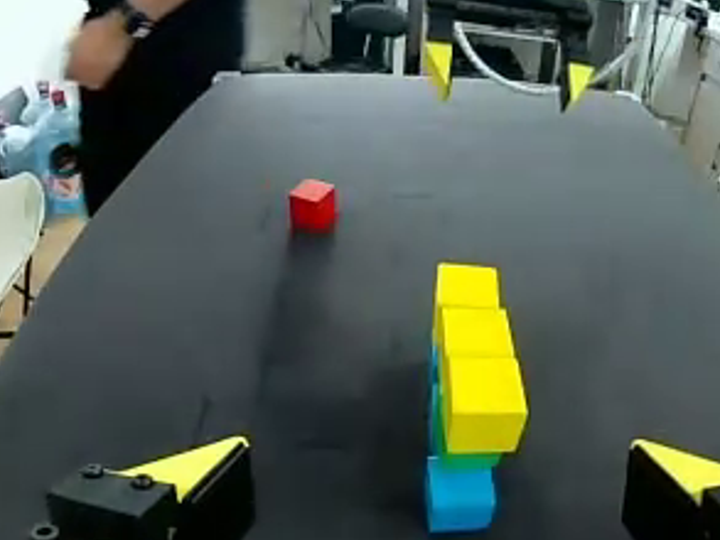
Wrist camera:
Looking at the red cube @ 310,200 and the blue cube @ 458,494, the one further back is the red cube.
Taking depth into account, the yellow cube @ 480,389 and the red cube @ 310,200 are 11 inches apart.
